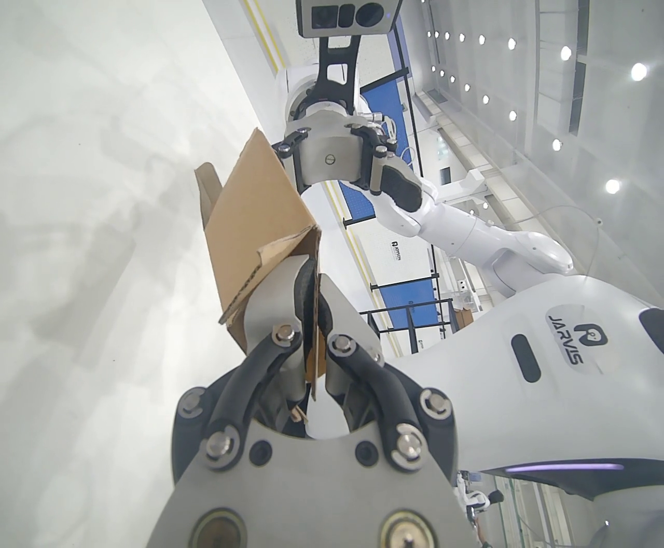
Query: Depth reading at the spot at pixel column 259, row 29, in cm?
Result: Roughly 217.4 cm
Query: depth from camera for the spot at pixel column 574, row 281
In cm, please.
Result: Roughly 35.5 cm
Query: Please determine how far apart the spot at pixel column 88, row 74 and the spot at pixel column 163, row 302 are. In cm, please.
Result: Roughly 25.7 cm
Query: Which of the spot at pixel column 410, row 267 and the spot at pixel column 550, row 304 is at the greater distance from the camera?
Result: The spot at pixel column 410, row 267
Query: I'm wondering how far the spot at pixel column 259, row 29 is from the spot at pixel column 410, row 267. In cm, please.
Result: Roughly 333.0 cm
Query: Checking: how far is the spot at pixel column 163, row 302 from my camera right now, in cm?
Result: Roughly 28.5 cm
Query: For my depth test, please say which of the spot at pixel column 88, row 74 and the spot at pixel column 485, row 35 is the farther object.
Result: The spot at pixel column 485, row 35
Query: Give me the direct distance from the spot at pixel column 550, row 304 to the spot at pixel column 485, row 35. In cm, please.
Result: Roughly 629.9 cm
